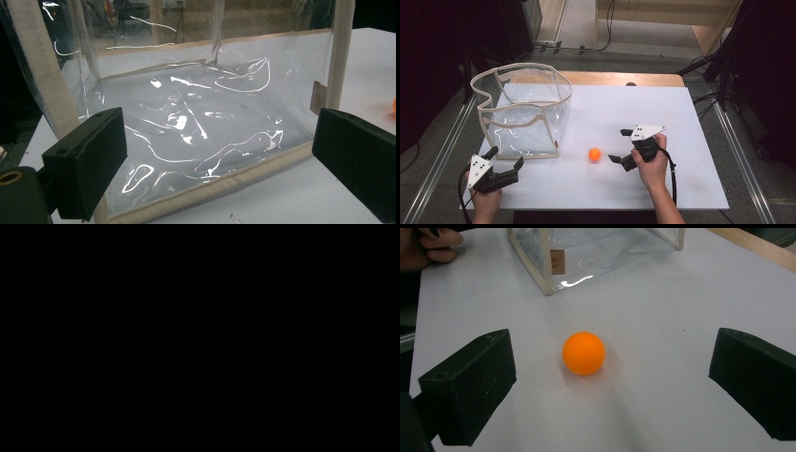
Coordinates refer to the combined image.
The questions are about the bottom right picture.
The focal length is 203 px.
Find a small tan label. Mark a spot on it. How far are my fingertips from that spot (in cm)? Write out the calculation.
Where the fingertips would meet: at (613, 355), depth ≈ 11.2 cm
Small tan label: at (557, 263), depth ≈ 25.1 cm
Ahead = object depth - fingertip depth = 25.1 - 11.2 = 13.9 cm
Right of the fingertips ≈ -5.8 cm
Down from the fingertips ≈ -10.5 cm
Total distance = sqrt(ahead^2 + right^2 + down^2) = sqrt(13.9^2 + (-5.8)^2 + (-10.5)^2) = 18.4 cm
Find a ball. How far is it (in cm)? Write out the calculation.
Location: (584, 354)
Edges: (561, 353), (604, 353)
Size in the image = 604 - 561 = 43 px
Real size ≈ 3.9 cm
Depth = focal length * real size / size in the image = 203 * 3.9 / 43 = 18.4 cm
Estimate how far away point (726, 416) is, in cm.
16.9
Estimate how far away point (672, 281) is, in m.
0.286
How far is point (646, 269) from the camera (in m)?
0.306
